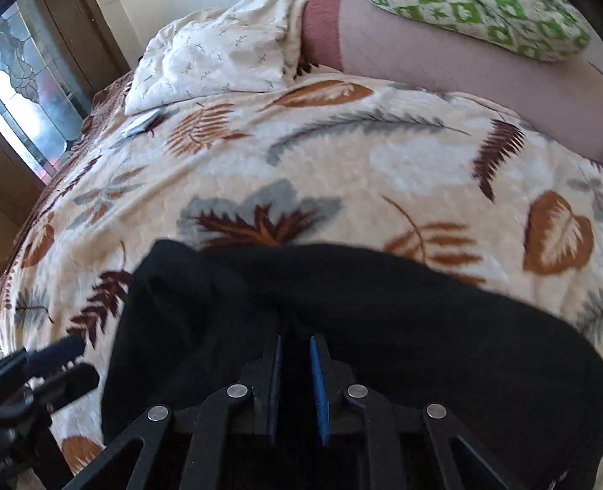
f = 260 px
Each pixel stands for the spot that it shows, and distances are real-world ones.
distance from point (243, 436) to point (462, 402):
127 mm
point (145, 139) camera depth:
372 mm
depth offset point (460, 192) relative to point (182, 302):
65 mm
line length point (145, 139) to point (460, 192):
475 mm
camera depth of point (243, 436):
56 mm
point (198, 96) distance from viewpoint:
403 mm
